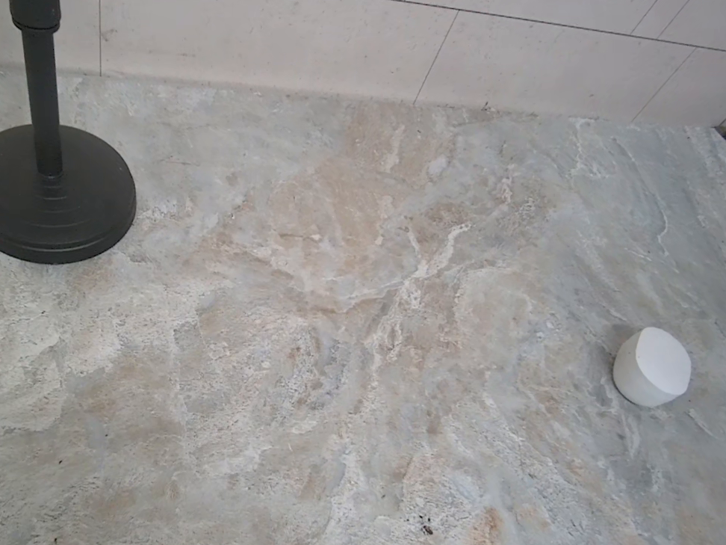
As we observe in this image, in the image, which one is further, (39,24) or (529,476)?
(529,476)

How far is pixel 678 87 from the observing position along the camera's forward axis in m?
0.757

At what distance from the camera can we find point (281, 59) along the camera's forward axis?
1.704 ft

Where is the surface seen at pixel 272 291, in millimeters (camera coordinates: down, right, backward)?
(13, -65, -352)

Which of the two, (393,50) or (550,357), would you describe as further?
(393,50)

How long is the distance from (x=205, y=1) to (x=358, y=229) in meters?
0.231

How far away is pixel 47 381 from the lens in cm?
24.3

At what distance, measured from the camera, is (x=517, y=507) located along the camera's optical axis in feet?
1.071

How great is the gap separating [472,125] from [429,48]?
0.084 m

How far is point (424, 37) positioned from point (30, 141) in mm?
393

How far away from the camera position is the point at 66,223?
0.296 metres

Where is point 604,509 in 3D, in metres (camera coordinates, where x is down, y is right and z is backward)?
(0.144, 0.149, -0.355)

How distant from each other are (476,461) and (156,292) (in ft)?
0.755

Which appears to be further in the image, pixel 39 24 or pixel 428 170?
pixel 428 170

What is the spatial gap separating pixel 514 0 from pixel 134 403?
1.680ft

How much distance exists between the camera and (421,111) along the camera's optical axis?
1.890 feet

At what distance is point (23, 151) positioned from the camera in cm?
31.0

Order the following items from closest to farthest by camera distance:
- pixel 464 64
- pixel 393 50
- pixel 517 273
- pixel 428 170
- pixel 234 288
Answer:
1. pixel 234 288
2. pixel 517 273
3. pixel 428 170
4. pixel 393 50
5. pixel 464 64

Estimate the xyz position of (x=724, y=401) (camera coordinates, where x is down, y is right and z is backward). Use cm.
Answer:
(10.0, 26.9, -47.0)

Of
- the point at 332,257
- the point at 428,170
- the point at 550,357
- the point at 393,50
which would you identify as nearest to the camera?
the point at 332,257

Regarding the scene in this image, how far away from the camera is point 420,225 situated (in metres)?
0.461

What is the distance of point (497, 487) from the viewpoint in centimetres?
33.0

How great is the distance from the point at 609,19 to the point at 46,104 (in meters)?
0.570
